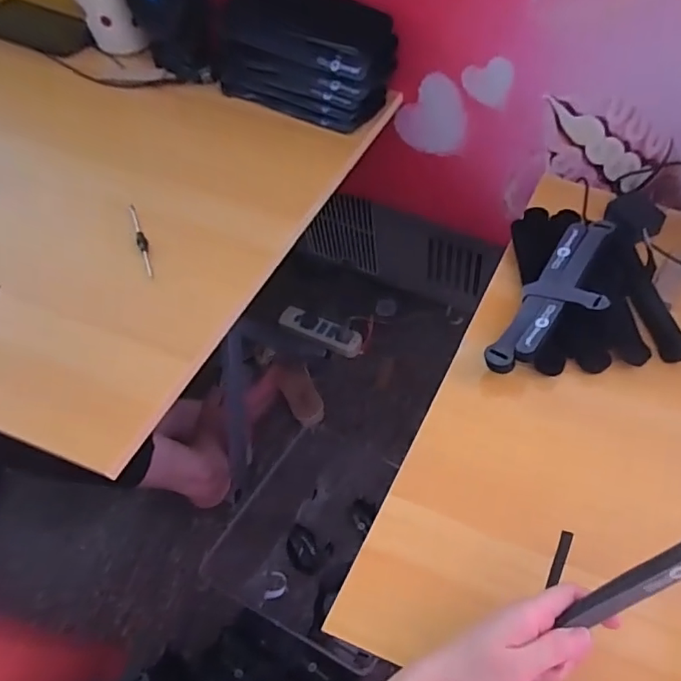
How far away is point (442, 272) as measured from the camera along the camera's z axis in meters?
1.058

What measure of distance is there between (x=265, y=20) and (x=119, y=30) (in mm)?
282

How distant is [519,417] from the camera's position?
19.15 inches

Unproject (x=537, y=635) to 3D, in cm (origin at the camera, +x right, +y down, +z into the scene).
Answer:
(12.8, 19.4, 30.3)

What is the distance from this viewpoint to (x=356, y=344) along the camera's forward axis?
1.144m

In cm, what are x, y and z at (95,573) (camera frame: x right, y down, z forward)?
(-45.2, 44.7, 103.9)

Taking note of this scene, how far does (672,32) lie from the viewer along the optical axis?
556 mm

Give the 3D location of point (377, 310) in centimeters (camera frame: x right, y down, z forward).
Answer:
(9.2, -5.9, 121.7)

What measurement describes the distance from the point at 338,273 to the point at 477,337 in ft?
2.372

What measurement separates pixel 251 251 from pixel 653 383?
46.7cm

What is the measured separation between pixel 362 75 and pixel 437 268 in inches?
16.85

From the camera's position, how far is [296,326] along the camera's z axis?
47.23 inches

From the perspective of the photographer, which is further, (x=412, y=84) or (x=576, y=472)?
(x=412, y=84)

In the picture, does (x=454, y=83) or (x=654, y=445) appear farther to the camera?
(x=454, y=83)

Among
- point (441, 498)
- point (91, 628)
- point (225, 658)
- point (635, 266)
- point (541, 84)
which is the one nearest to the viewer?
point (441, 498)

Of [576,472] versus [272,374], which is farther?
[272,374]

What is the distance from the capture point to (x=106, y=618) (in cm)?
91.2

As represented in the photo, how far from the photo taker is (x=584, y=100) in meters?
0.649

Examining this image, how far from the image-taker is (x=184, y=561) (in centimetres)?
91.3

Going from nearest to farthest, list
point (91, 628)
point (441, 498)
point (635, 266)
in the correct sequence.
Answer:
point (441, 498) < point (635, 266) < point (91, 628)

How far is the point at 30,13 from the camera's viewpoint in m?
1.048

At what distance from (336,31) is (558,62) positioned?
27.0 centimetres

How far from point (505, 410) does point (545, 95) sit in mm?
421
